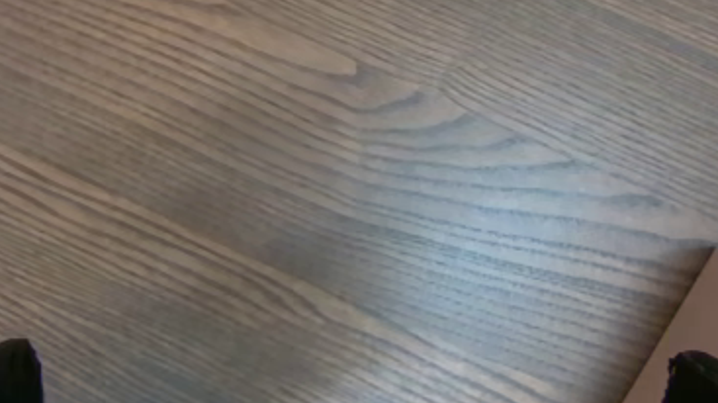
Q1. So how far away from us is pixel (188, 20) in this picture? Tell me briefly.
A1. Estimated at 35.1cm.

Q2. What is the depth value of pixel (157, 392)? Tell me briefly.
A2. Approximately 34.2cm.

Q3. Straight-line distance, pixel (376, 394) to pixel (425, 229)? Answer in a sentence.
A3. My estimate is 9.1cm.

Q4. From the camera, how far is pixel (278, 26)? Answer in a sentence.
A4. It's 35.3cm away.

Q5. Tell me how far into the scene pixel (654, 280) sits, measured from the camera. Tell me briefly.
A5. Estimated at 35.5cm.

Q6. In the actual world, pixel (531, 212) is how far from pixel (157, 392)? Tell me briefly.
A6. Roughly 22.2cm.

Q7. How far does pixel (278, 26) sit from pixel (188, 20)? Tell me briefly.
A7. 5.1cm

Q8. the depth at pixel (376, 394)? Answer in a sentence.
A8. I'd say 34.6cm.

